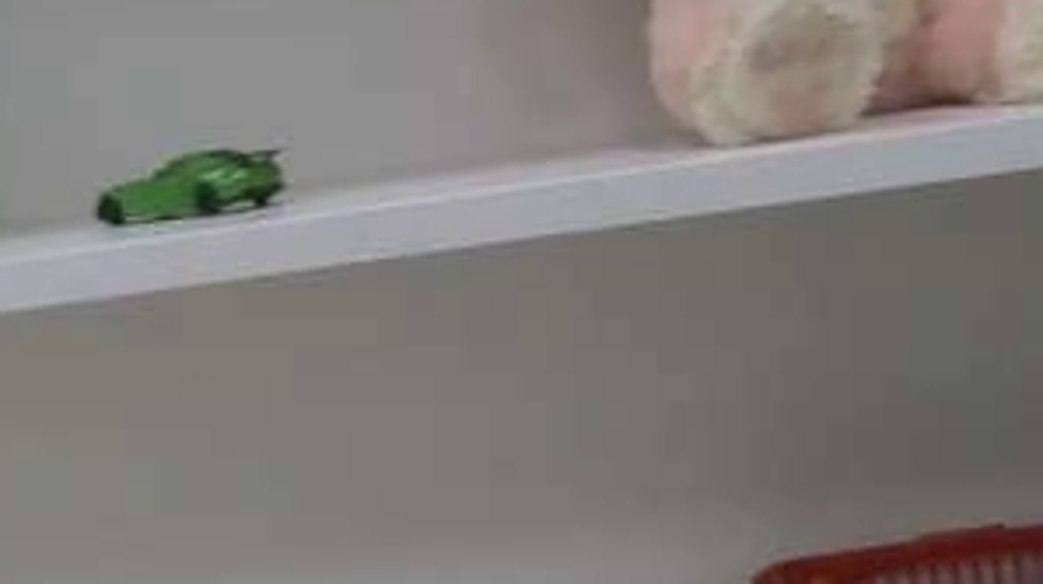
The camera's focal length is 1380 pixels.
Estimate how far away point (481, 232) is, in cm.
46.5
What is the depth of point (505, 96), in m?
0.689
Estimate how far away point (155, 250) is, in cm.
46.8
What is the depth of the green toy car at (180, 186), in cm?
57.4
